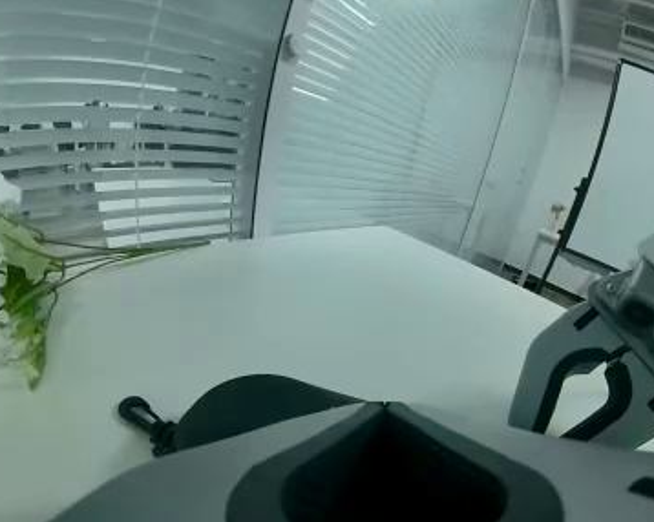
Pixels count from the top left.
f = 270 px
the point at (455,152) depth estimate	850 mm.
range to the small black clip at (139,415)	135 mm.
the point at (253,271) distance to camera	343 mm.
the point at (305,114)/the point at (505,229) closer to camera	The point at (305,114).
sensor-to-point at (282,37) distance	336 mm.
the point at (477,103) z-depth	830 mm.
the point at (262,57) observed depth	340 mm.
